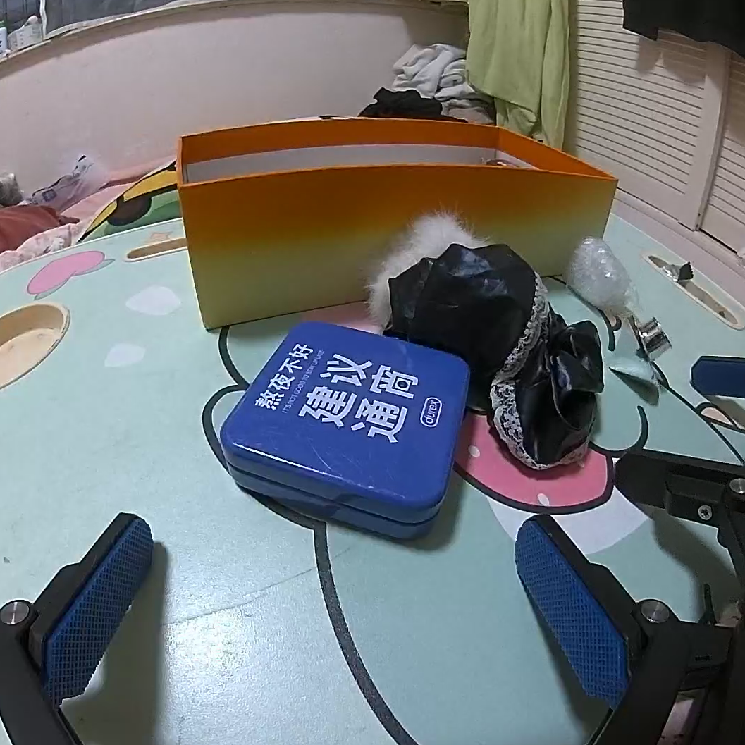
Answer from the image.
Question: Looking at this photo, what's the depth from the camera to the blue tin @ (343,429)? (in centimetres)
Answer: about 12.0 centimetres

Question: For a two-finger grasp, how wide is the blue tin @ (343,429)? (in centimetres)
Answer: about 6.3 centimetres

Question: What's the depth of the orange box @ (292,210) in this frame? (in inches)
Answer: about 6.3 inches

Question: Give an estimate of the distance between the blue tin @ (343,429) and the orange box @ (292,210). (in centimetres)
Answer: about 9.2 centimetres

